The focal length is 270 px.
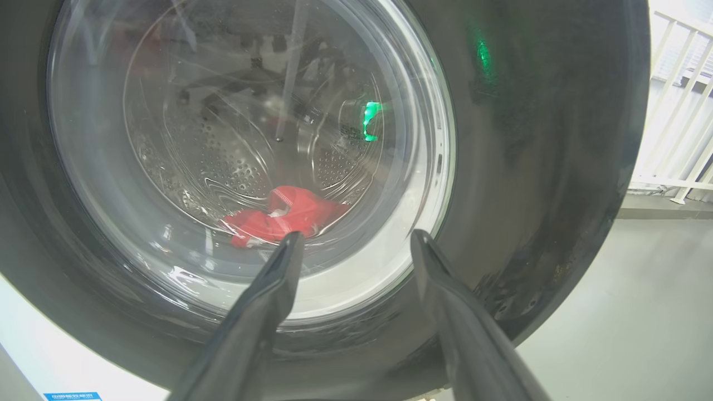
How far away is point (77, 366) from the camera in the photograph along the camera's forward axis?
0.987 feet

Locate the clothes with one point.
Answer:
(289,214)

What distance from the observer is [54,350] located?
286mm

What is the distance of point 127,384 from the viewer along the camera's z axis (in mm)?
327

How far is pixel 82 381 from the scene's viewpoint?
1.021 feet
